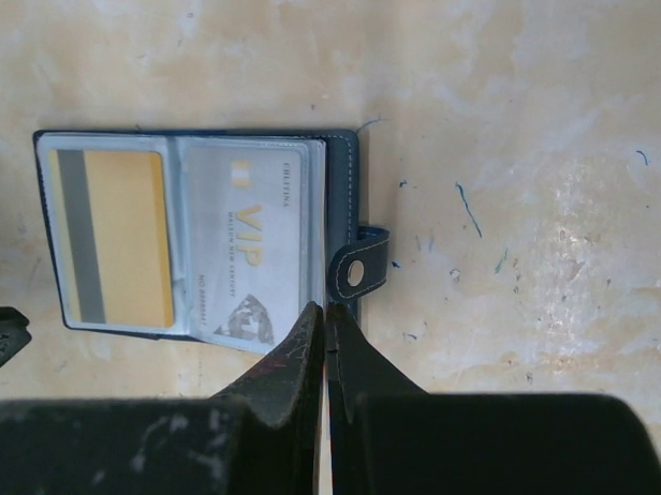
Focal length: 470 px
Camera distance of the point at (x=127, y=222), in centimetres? 21.6 centimetres
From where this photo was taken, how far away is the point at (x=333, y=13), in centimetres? 18.4 centimetres
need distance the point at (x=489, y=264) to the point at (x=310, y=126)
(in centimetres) 9.5 centimetres
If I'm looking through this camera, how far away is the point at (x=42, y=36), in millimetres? 217 millimetres
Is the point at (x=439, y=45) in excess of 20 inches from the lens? nope
